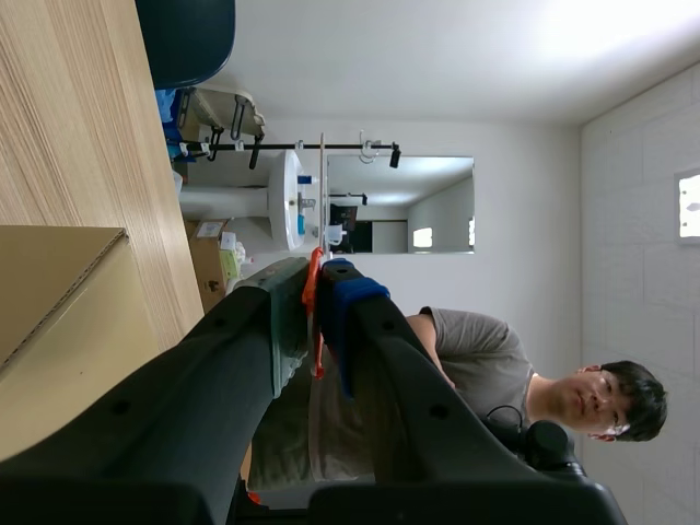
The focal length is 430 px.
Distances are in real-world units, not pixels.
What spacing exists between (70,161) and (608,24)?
5.965 ft

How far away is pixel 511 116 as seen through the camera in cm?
241.1

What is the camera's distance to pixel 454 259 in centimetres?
255.6

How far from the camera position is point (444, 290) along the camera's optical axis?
8.409ft

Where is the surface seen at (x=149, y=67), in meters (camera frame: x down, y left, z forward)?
(-0.200, 0.215, 0.439)

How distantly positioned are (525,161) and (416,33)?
125.0 cm

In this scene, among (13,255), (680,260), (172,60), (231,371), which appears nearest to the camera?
(231,371)

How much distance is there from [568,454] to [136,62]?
3.433ft

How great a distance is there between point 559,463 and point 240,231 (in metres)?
2.009

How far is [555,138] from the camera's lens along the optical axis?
2531 mm

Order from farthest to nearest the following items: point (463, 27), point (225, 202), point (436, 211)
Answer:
point (436, 211) > point (225, 202) > point (463, 27)

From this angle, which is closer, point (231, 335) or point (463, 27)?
point (231, 335)

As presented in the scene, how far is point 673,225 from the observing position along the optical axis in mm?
1895

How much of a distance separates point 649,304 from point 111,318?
2414 millimetres

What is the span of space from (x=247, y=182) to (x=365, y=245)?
0.815 metres

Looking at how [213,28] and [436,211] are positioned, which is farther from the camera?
[436,211]

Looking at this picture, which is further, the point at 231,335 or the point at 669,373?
the point at 669,373

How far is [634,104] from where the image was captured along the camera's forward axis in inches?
82.96

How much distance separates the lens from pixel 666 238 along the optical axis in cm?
193.0

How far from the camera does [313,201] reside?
2499 mm

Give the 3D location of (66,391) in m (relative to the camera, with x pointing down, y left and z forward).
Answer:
(0.043, 0.095, 0.138)

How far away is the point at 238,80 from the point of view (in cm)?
196.3

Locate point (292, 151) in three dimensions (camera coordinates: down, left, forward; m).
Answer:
(-0.567, 0.334, 2.238)
